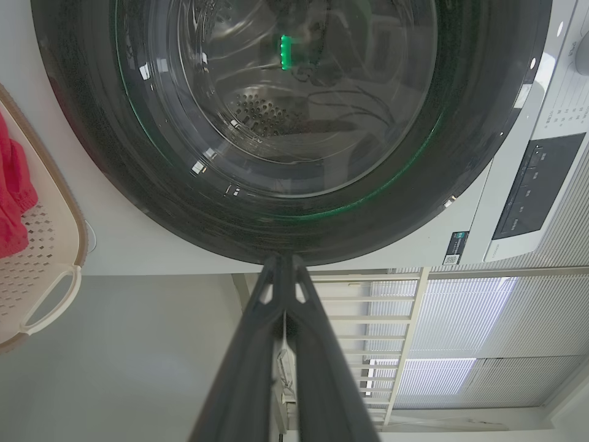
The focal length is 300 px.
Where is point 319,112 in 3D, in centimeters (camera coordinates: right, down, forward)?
(2.9, -12.7, 34.4)

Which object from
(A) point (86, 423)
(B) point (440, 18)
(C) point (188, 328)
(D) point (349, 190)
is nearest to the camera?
(B) point (440, 18)

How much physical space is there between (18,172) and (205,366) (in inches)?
42.62

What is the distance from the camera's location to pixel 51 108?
0.33 metres

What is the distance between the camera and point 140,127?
0.31m

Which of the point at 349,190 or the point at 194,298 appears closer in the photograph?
the point at 349,190

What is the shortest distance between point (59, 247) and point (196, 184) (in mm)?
240

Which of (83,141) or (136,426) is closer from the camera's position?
(83,141)

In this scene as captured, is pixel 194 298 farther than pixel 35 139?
Yes

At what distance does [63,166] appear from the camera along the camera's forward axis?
37.9 centimetres

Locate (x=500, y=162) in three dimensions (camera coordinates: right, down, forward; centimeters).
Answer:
(25.0, -7.0, 35.9)

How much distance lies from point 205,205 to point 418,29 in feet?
0.97

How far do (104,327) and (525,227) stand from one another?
814 millimetres

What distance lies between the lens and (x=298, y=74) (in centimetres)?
32.6

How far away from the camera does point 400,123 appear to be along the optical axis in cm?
32.5

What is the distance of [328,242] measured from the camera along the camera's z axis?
0.37 meters

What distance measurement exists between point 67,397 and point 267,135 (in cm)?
60.8

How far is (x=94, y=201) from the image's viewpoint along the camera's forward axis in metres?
0.41

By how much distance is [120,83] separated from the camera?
0.938ft

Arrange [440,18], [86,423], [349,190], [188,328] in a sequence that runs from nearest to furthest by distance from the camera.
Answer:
1. [440,18]
2. [349,190]
3. [86,423]
4. [188,328]

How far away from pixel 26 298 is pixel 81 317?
0.832 ft

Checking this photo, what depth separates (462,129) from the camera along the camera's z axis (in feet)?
0.99

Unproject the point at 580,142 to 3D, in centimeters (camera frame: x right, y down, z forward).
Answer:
(34.5, -9.4, 35.1)
